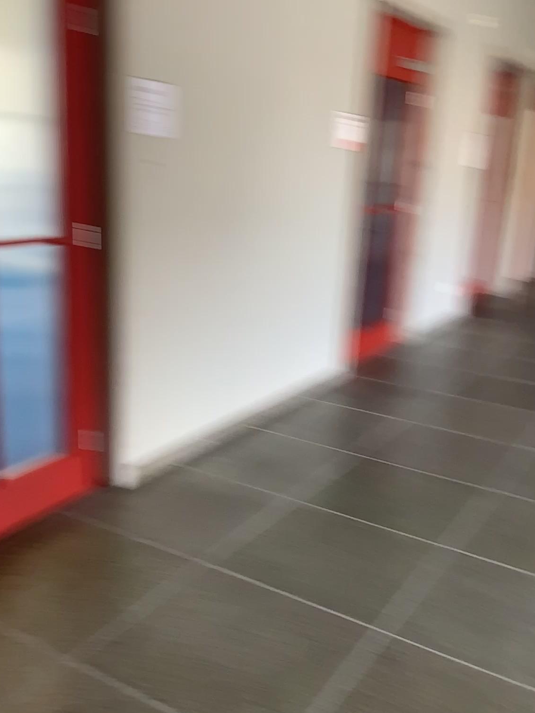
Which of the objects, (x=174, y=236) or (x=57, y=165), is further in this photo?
(x=174, y=236)

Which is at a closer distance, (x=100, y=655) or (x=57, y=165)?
(x=100, y=655)

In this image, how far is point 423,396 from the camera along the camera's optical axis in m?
4.96

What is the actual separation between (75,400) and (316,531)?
1.13 meters

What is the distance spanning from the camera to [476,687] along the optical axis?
85.8 inches

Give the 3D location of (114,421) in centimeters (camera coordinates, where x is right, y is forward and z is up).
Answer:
(-68, 333, -29)

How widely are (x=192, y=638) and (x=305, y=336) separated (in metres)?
2.88

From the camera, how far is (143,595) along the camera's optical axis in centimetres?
251

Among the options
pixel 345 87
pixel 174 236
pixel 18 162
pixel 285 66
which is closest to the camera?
pixel 18 162

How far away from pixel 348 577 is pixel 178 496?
91cm

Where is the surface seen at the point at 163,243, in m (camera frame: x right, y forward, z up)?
(-0.47, 3.43, 0.51)

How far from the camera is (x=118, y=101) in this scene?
2.99m

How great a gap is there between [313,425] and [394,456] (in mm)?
589

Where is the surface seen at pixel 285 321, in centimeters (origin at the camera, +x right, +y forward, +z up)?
(10, 463, 21)

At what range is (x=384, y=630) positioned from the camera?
241cm

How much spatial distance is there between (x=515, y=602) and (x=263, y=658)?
3.08ft

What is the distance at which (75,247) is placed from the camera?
2.97m

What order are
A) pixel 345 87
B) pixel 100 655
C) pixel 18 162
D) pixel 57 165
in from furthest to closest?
1. pixel 345 87
2. pixel 57 165
3. pixel 18 162
4. pixel 100 655

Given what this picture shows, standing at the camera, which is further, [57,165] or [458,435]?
[458,435]

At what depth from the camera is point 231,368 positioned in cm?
412

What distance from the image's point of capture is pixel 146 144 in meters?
3.20

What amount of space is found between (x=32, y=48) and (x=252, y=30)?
1424mm

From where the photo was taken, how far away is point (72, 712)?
6.44 ft
